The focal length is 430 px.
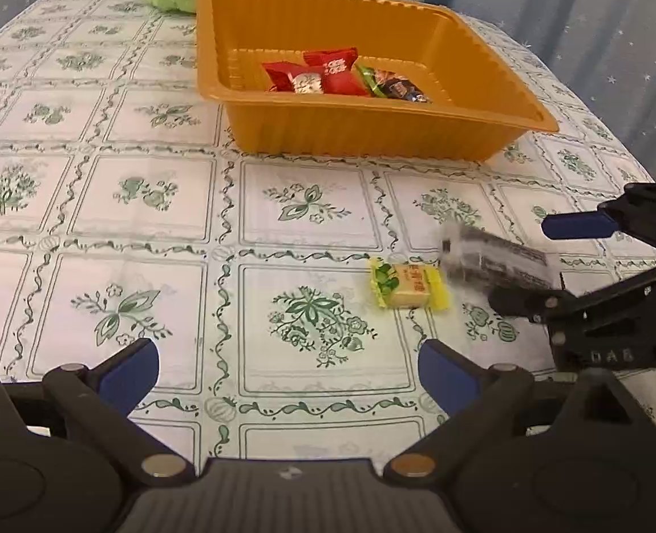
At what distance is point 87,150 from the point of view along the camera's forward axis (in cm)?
25.3

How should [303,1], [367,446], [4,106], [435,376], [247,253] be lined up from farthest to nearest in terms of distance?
[303,1] → [4,106] → [247,253] → [367,446] → [435,376]

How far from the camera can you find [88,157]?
0.817 feet

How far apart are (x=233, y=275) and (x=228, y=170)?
86 mm

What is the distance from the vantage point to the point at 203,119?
0.30 metres

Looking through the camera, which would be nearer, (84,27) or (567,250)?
(567,250)

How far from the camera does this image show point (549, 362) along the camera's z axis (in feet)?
0.75

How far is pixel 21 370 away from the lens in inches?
6.17

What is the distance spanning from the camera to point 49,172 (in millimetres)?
233

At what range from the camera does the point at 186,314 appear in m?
0.20

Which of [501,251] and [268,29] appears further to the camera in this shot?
[268,29]

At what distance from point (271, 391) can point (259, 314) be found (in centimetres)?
4.2

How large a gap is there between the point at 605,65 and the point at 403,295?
2.961 ft

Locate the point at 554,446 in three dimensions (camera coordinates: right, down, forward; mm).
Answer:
(41, 32, 63)

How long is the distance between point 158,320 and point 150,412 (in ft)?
0.15

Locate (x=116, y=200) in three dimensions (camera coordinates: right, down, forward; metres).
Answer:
(-0.127, -0.039, 0.232)

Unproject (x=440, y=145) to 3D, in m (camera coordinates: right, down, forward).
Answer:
(0.087, -0.091, 0.308)

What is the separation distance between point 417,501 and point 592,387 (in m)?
0.05

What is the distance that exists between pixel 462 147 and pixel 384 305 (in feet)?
0.53

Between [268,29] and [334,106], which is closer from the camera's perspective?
[334,106]

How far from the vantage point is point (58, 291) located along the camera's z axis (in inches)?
7.35

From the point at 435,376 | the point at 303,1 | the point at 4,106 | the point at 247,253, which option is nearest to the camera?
the point at 435,376

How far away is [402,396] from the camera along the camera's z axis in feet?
0.65
